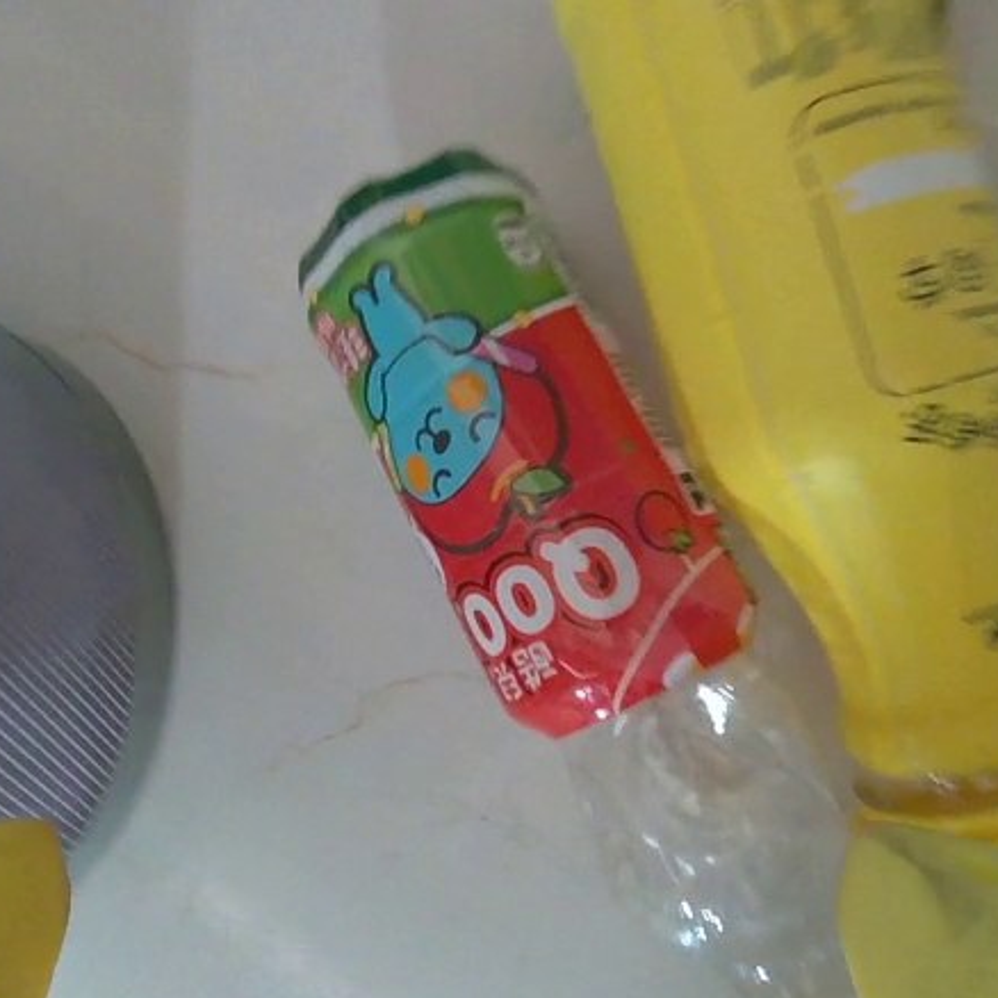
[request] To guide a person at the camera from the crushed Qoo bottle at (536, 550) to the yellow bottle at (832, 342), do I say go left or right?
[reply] right
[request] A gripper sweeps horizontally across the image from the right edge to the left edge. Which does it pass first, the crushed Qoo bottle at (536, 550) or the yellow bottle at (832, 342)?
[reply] the yellow bottle
